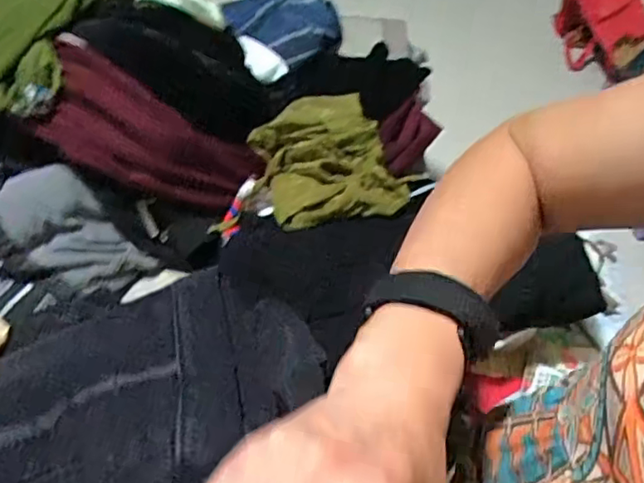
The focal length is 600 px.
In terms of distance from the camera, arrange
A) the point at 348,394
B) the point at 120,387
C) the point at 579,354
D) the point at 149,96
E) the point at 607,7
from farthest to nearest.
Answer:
the point at 607,7, the point at 579,354, the point at 149,96, the point at 120,387, the point at 348,394

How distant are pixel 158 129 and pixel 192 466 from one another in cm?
59.4

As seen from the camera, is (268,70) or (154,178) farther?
(268,70)

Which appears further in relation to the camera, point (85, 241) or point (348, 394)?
point (85, 241)

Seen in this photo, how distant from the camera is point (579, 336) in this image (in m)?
0.94

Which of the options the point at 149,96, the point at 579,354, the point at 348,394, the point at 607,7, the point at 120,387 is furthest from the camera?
the point at 607,7

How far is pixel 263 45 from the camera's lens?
1007 mm

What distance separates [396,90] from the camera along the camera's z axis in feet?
3.65

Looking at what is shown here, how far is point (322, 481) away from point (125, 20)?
76.9 centimetres

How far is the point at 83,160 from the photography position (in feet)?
2.54

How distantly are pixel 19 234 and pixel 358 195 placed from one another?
0.43m

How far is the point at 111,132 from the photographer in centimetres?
76.1

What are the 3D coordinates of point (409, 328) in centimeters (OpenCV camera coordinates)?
(3.9, 3.8, 26.6)

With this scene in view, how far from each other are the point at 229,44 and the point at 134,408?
2.506 ft

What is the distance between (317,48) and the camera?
1050 millimetres

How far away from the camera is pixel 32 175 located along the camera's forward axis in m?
0.80

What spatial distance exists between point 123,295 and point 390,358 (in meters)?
0.62

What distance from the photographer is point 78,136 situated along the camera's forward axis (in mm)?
762

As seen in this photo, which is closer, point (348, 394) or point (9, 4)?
point (348, 394)

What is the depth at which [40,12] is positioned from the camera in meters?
0.79

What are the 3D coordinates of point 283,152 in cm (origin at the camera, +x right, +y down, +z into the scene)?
(-5.3, -12.2, 82.1)

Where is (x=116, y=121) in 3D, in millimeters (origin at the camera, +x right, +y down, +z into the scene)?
(-259, -151, 758)

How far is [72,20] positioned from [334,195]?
409 mm
